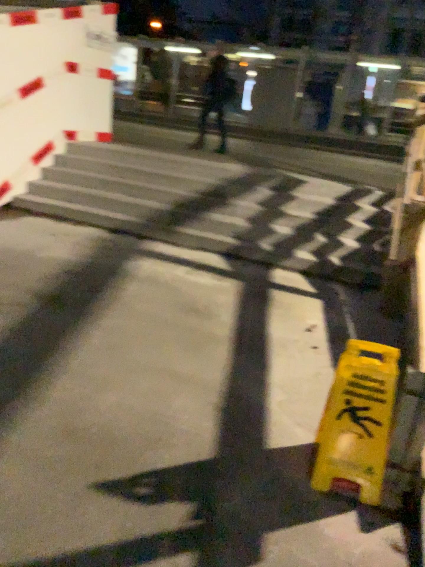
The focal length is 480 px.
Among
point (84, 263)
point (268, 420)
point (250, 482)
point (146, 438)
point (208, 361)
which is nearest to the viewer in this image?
point (250, 482)

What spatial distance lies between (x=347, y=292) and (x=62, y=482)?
341 centimetres

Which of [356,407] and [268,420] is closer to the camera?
[356,407]

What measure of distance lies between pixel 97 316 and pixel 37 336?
502 millimetres

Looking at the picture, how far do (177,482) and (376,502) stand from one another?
2.70ft

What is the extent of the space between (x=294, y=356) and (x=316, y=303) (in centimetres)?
116

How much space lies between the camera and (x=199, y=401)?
2.53 meters

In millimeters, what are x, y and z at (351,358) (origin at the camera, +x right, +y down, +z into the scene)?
(600, 349, 2035)

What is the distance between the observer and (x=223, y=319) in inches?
144

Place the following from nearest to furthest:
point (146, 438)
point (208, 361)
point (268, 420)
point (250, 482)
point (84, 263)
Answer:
point (250, 482) < point (146, 438) < point (268, 420) < point (208, 361) < point (84, 263)

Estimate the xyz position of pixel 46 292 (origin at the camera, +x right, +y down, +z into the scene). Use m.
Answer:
(-1.28, 0.12, 3.69)

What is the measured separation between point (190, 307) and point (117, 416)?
1.58 m

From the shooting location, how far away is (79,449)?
205cm

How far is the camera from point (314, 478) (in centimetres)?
198

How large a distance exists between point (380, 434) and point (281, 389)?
824 mm

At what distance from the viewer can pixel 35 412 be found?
2252 mm

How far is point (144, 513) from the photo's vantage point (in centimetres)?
176

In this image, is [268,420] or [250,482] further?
[268,420]

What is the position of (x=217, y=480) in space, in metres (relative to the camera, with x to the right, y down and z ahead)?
(0.02, 0.84, 1.97)

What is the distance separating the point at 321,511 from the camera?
74.0 inches

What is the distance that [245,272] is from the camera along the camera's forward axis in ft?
16.1

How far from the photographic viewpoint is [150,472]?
6.44 ft
